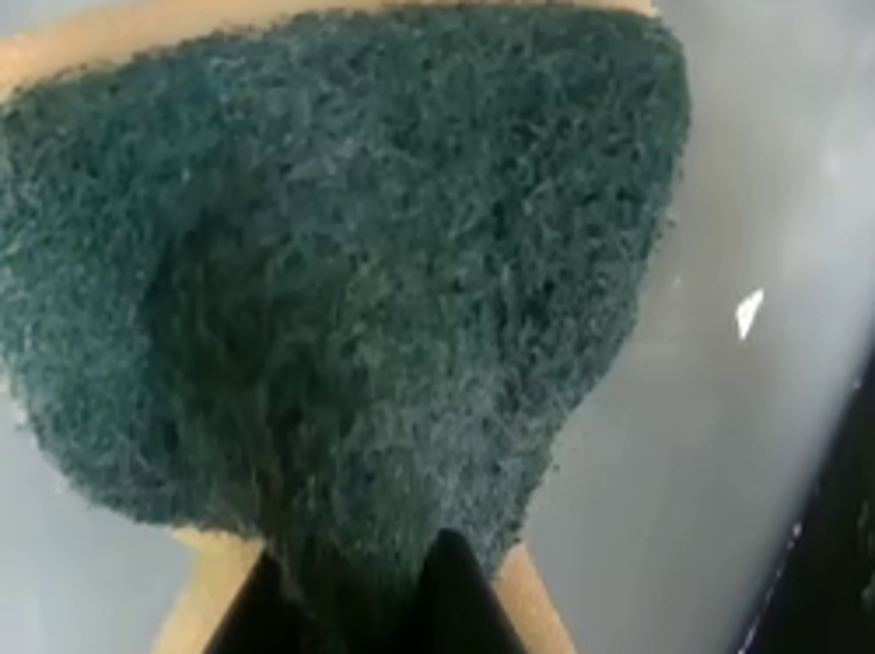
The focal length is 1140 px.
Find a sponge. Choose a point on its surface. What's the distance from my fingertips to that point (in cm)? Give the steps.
Where the fingertips would meet: pixel (360, 594), depth ≈ 9.5 cm
Sponge: pixel (288, 187), depth ≈ 7.7 cm
Ahead = object depth - fingertip depth = 7.7 - 9.5 = -1.8 cm
Right of the fingertips ≈ -0.5 cm
Down from the fingertips ≈ -3.4 cm
Total distance = √(ahead² + right² + down²) = √((-1.8)² + (-0.5)² + (-3.4)²) = 3.9 cm
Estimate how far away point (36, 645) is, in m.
0.169
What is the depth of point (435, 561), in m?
0.084
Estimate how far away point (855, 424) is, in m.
0.194
